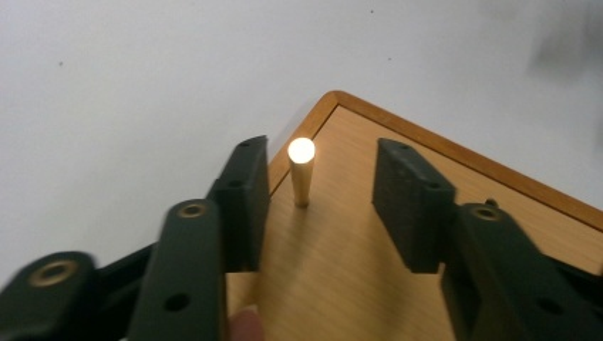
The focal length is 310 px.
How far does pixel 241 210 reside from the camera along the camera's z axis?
0.078m

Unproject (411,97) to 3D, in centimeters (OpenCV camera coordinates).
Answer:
(6.5, -4.3, 18.2)

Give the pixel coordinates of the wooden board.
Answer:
(398, 262)

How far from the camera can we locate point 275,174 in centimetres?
12.6

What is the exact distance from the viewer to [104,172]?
0.486 ft

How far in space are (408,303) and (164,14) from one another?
226mm

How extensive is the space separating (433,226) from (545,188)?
3.46 inches

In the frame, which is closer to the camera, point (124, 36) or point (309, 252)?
point (309, 252)

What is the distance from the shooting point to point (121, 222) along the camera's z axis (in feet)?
0.447

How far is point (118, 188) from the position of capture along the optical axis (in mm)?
144

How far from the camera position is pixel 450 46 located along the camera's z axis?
0.678ft

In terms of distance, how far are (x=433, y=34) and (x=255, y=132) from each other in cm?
14.5

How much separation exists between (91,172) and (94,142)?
18mm

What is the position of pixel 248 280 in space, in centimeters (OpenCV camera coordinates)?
(-1.8, 3.8, 10.5)

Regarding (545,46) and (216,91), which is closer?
(216,91)

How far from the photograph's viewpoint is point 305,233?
114 millimetres

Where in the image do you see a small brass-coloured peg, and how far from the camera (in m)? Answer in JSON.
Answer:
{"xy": [303, 171], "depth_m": 0.096}

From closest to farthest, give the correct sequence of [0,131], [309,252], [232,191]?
[232,191] → [309,252] → [0,131]

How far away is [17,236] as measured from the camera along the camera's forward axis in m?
0.131
